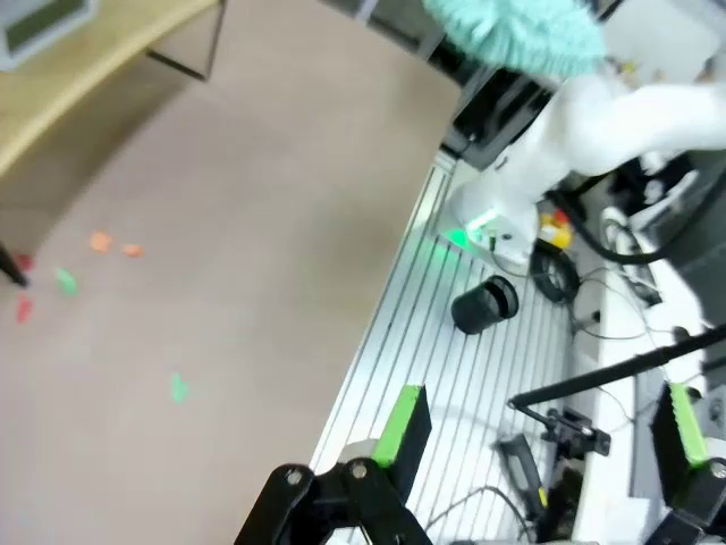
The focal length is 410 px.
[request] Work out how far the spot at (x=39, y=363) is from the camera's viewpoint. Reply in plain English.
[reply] The spot at (x=39, y=363) lies at roughly 313 millimeters from the camera.
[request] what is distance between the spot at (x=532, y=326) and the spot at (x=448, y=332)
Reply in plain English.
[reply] As the crow flies, the spot at (x=532, y=326) to the spot at (x=448, y=332) is 235 millimeters.
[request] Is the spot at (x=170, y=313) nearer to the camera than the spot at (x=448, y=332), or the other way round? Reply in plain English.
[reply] Looking at the spot at (x=448, y=332) and the spot at (x=170, y=313), what sits nearer the lens is the spot at (x=170, y=313).
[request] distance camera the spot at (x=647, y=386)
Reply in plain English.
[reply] Measured from the camera, the spot at (x=647, y=386) is 862 millimeters away.
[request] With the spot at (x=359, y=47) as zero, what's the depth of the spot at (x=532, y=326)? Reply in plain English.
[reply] The extra depth of the spot at (x=532, y=326) over the spot at (x=359, y=47) is 126 millimeters.
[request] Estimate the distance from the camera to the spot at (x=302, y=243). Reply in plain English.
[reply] The distance from the camera to the spot at (x=302, y=243) is 484 millimeters.
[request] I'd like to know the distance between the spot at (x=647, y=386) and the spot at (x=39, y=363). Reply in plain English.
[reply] The segment joining the spot at (x=647, y=386) and the spot at (x=39, y=363) has a length of 1185 millimeters.
